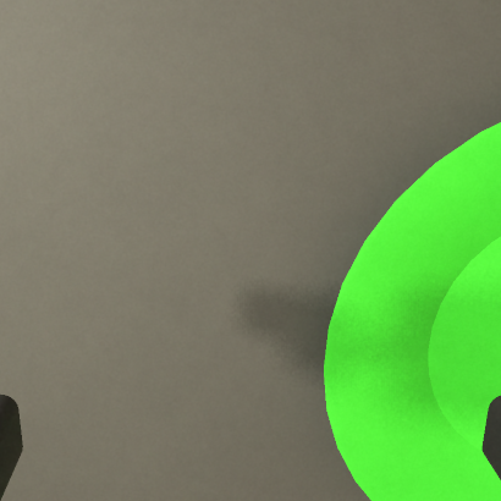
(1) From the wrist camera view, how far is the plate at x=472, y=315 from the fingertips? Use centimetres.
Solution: About 13.6 centimetres
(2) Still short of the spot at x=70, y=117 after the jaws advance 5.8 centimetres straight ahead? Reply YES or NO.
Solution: YES
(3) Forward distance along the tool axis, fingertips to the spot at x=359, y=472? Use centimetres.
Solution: About 8.2 centimetres
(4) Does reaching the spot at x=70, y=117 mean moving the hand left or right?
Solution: Left
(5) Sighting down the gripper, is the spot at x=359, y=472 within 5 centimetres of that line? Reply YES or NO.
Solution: NO
